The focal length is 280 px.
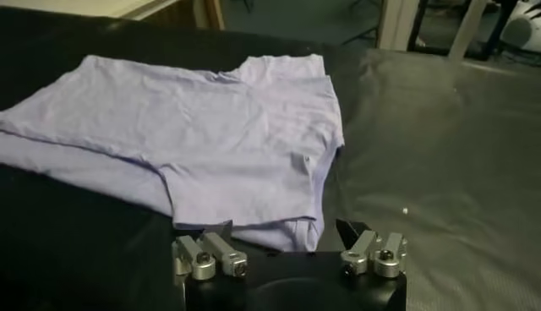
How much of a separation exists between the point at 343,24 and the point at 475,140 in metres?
2.704

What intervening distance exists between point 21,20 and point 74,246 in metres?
0.898

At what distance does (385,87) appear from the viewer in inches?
18.60

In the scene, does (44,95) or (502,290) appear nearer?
(502,290)

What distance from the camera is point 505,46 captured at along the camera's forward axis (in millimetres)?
2137

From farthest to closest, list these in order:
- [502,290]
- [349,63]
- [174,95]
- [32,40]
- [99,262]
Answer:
[32,40] → [349,63] → [174,95] → [99,262] → [502,290]

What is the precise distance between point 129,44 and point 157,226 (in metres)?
0.537

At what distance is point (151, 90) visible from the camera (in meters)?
0.496

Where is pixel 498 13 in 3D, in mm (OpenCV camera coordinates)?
(2095, -1355, 2557)

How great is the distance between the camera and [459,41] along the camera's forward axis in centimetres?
125.1

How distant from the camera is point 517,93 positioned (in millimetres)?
439

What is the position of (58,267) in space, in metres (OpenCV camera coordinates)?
(-0.222, 0.111, 0.287)

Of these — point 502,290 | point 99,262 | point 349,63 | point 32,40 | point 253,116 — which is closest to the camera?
point 502,290

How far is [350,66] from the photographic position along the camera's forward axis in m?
0.529

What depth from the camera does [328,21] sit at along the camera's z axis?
2802mm

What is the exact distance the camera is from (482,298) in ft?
0.792

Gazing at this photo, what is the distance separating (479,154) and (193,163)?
372mm

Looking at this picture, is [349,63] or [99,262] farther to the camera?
[349,63]

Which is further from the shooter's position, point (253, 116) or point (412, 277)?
point (253, 116)

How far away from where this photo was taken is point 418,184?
33.0cm

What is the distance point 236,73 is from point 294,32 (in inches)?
95.09

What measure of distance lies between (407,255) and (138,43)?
2.294 ft

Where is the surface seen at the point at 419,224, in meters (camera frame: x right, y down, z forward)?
(0.157, 0.068, 0.294)
